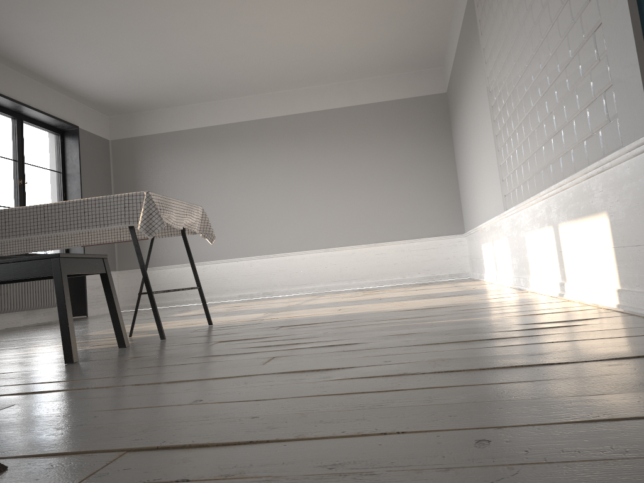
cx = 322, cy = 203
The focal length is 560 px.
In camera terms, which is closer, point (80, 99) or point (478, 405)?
point (478, 405)

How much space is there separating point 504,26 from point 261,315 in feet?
8.56

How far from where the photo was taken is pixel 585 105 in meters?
2.32

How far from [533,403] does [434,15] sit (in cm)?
591

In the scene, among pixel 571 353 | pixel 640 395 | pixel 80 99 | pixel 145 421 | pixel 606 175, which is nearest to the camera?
pixel 640 395

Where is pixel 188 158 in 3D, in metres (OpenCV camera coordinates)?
(-2.01, -0.68, 8.40)

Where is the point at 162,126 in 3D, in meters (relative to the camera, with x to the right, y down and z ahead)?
(-2.44, -1.17, 8.52)

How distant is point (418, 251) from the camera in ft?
25.4

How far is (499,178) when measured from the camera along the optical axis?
4462 millimetres

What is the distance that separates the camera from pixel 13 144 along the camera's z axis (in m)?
6.79

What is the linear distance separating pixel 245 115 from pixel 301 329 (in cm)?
602

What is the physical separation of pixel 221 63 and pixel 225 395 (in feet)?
20.4

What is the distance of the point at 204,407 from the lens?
1.21m

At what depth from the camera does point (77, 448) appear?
965 millimetres

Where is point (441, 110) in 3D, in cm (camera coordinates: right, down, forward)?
(169, -132, 790)

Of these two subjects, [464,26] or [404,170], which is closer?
[464,26]

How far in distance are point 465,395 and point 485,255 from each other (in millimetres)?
5054

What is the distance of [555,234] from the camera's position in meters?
3.11

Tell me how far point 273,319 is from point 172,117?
575cm

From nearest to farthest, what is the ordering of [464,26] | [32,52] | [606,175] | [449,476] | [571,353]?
1. [449,476]
2. [571,353]
3. [606,175]
4. [464,26]
5. [32,52]

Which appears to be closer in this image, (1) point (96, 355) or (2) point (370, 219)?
(1) point (96, 355)

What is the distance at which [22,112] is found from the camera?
6845 millimetres

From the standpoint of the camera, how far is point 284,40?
6.52 meters
